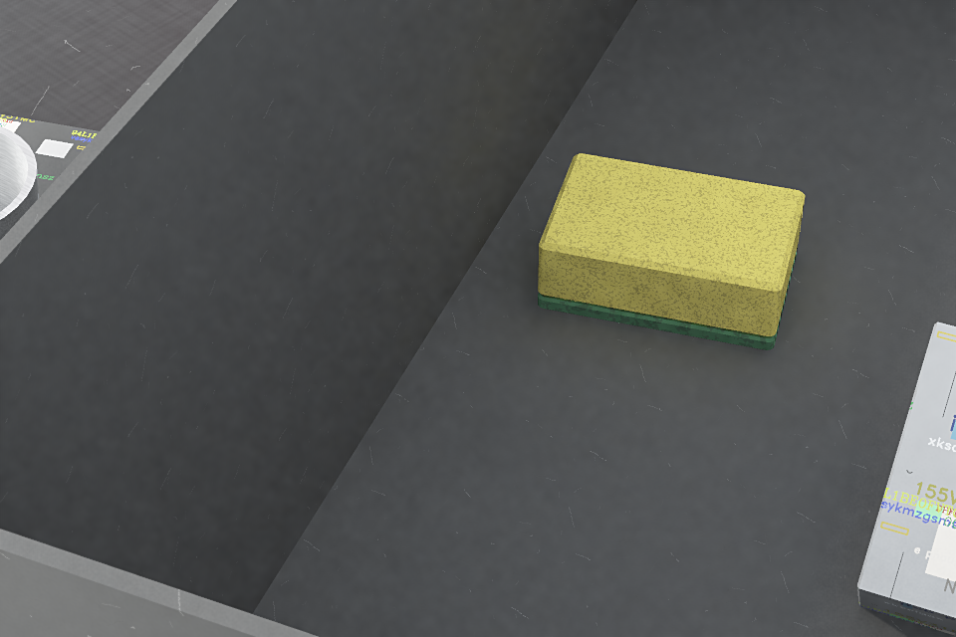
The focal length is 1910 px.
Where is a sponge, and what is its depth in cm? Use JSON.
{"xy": [670, 250], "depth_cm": 70.2}
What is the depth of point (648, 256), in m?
0.700
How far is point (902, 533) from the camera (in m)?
0.592
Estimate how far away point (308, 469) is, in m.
0.635
